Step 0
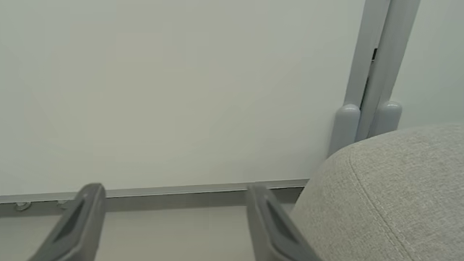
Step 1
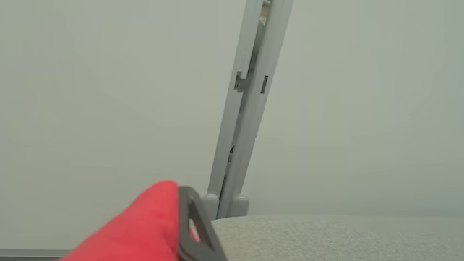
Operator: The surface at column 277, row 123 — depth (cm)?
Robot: Maybe 74.7 centimeters.
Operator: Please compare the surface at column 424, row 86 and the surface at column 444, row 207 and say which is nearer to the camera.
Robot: Closer: the surface at column 424, row 86
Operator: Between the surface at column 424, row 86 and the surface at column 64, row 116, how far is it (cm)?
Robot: Close to 72.1 centimeters.
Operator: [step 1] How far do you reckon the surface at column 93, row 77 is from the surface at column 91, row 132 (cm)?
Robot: They're about 10.3 centimeters apart.
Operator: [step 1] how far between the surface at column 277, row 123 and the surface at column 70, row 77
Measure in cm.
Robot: Close to 40.6 centimeters.
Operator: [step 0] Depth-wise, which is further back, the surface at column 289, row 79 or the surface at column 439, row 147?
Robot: I'd go with the surface at column 289, row 79.
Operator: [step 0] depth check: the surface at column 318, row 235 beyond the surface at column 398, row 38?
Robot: no
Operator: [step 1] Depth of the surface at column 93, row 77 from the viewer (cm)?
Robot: The depth is 60.1 centimeters.
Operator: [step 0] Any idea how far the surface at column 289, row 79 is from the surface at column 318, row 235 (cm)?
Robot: roughly 32.2 centimeters
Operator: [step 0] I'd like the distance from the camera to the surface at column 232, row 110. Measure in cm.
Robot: 62.3 centimeters or so.
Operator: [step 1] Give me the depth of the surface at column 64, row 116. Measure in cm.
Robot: Close to 60.4 centimeters.
